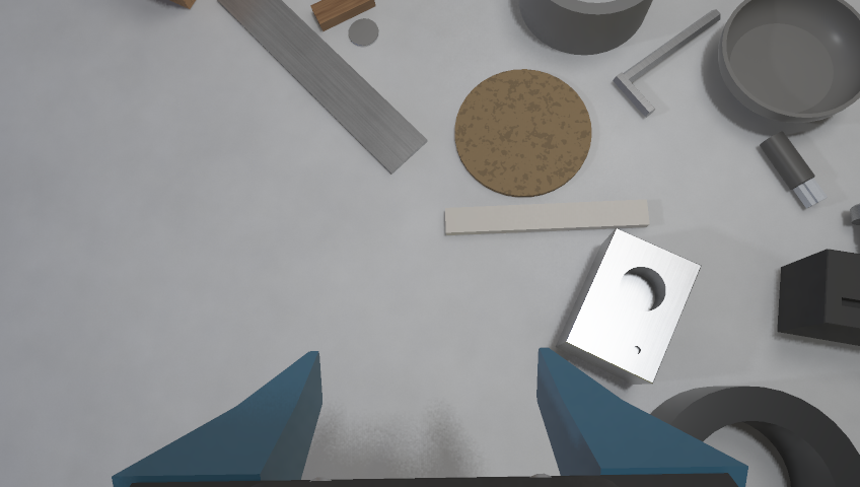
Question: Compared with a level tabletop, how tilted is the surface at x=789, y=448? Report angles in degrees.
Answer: 90 degrees

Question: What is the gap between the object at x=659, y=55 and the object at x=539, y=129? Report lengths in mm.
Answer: 26 mm

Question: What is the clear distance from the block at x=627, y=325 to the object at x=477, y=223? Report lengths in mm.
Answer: 10 mm

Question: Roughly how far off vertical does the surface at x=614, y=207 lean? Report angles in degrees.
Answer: 90 degrees

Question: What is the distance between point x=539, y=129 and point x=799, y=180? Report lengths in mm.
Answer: 167 mm

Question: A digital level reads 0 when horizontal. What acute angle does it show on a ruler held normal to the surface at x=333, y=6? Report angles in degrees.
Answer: 90 degrees

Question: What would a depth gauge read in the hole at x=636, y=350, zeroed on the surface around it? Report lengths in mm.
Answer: 4 mm

